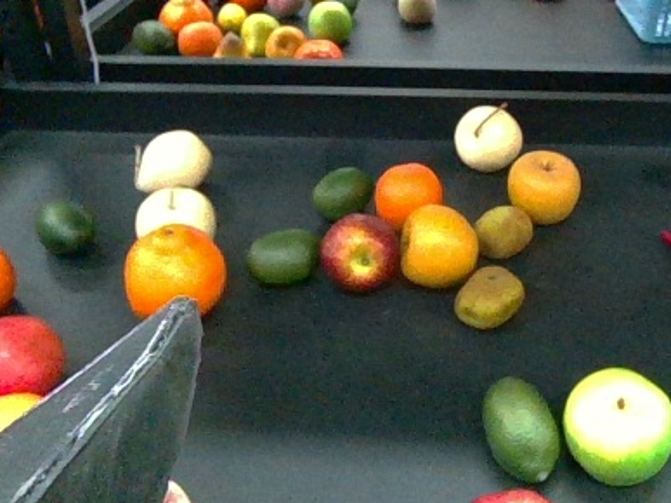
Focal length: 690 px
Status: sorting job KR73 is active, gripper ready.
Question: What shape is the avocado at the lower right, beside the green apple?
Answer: It is an elongated oval, like an egg.

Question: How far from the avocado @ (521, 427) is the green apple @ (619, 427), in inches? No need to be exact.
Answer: 3 inches.

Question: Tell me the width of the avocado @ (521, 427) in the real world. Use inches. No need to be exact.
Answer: 2 inches.

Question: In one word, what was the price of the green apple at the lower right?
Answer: Unknown

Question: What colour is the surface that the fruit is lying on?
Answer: Black or dark grey

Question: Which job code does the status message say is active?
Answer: KR73

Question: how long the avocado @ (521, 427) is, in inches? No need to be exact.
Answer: 3 inches.

